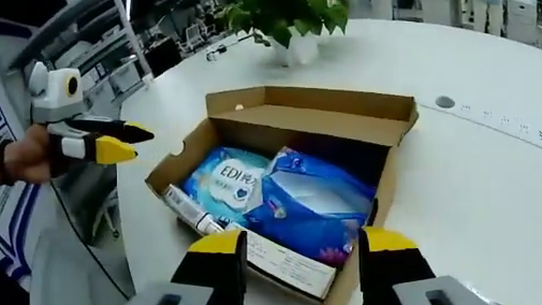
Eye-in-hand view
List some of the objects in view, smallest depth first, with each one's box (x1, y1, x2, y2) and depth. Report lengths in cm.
white carton box: [162, 185, 336, 299]; 14.8 cm
blue wet wipes pack: [246, 148, 376, 266]; 19.9 cm
blue wet wipes pack: [181, 147, 270, 228]; 30.4 cm
white office chair: [185, 23, 205, 50]; 464.0 cm

